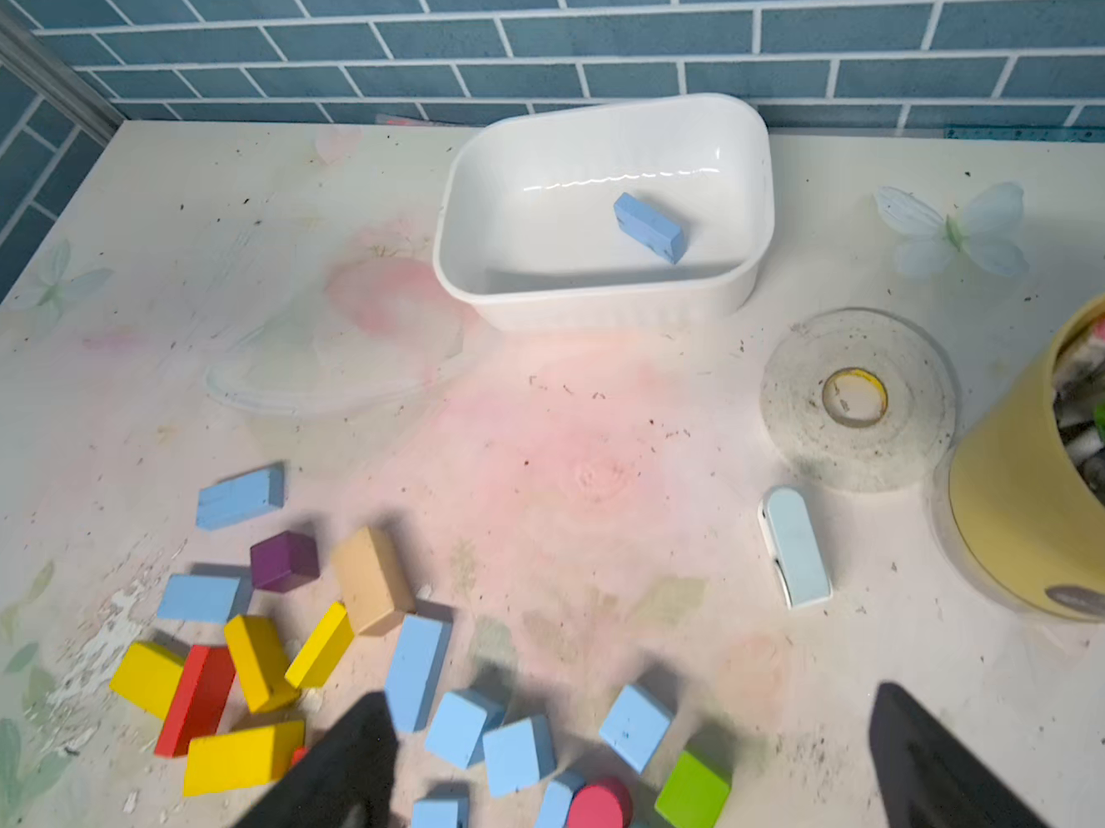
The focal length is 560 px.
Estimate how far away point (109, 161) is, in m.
0.65
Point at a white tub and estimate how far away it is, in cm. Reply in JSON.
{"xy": [591, 299], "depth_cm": 39.2}
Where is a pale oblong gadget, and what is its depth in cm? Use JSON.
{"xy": [795, 548], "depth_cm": 32.1}
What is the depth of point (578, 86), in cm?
53.2
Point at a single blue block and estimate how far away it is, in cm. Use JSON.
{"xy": [649, 228], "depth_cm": 44.9}
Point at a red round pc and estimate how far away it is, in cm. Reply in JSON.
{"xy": [599, 819], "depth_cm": 29.7}
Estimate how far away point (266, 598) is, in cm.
40.8
